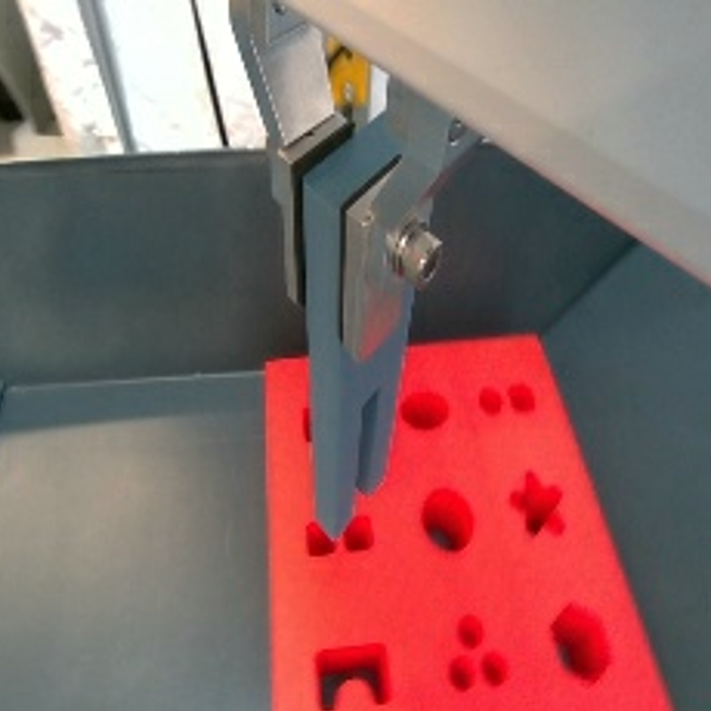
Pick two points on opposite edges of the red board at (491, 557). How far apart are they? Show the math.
Real size ~ 22.9 cm
Endpoints: (270, 580), (612, 545)
Size in pixels = sqrt((612 - 270)**2 + (580 - 545)**2) = 344 px
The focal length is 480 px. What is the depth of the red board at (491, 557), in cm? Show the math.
Distance = focal length * real size / size in pixels = 480 * 22.9 / 344 = 32.0 cm
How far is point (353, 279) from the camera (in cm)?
12.8
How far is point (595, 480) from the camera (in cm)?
38.1
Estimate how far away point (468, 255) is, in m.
0.409
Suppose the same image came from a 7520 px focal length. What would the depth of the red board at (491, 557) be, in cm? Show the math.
Distance = focal length * real size / size in pixels = 7520 * 22.9 / 344 = 500.6 cm
